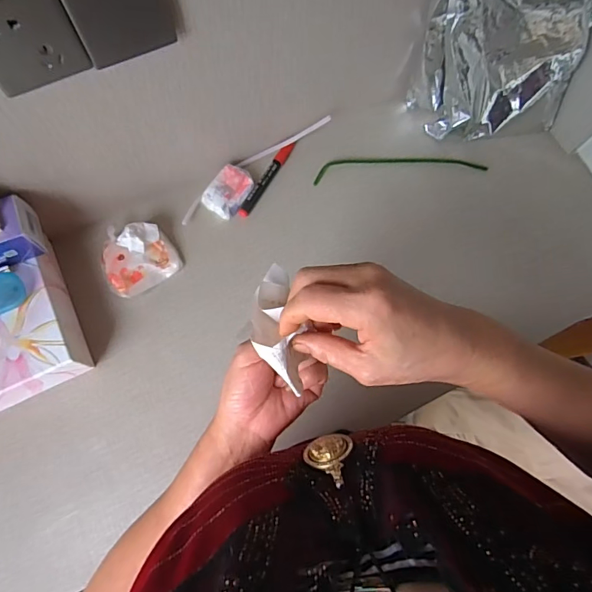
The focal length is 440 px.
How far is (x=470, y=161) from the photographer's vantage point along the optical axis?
2.214 feet

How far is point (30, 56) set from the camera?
1.209ft

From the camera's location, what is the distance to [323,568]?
233mm

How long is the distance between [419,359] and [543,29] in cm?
50.7

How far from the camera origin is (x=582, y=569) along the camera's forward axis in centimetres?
21.3

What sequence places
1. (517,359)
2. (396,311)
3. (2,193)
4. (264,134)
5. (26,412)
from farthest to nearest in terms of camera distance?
(264,134)
(26,412)
(2,193)
(517,359)
(396,311)

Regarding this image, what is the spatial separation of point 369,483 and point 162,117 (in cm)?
45.8

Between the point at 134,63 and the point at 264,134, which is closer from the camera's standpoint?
the point at 134,63

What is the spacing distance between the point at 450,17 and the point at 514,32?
0.084 m

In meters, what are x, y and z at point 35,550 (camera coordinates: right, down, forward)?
(-0.310, 0.302, 0.521)

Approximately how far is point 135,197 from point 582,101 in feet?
2.119

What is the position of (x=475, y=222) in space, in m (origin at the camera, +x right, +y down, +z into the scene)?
(0.269, -0.112, 0.664)

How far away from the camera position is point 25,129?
444 millimetres

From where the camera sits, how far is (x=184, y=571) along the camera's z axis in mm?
250

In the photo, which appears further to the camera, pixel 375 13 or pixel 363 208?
pixel 363 208

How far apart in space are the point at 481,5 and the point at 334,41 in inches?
7.03

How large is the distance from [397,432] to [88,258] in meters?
0.503

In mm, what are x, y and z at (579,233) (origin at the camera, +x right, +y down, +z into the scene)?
(431, -96, 676)

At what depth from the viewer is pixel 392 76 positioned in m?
0.650

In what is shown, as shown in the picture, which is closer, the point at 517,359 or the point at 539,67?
the point at 517,359

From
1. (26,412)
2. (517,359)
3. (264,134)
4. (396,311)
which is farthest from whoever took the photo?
(264,134)

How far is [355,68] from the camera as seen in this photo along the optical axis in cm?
60.4

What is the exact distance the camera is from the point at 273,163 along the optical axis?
66.3 cm
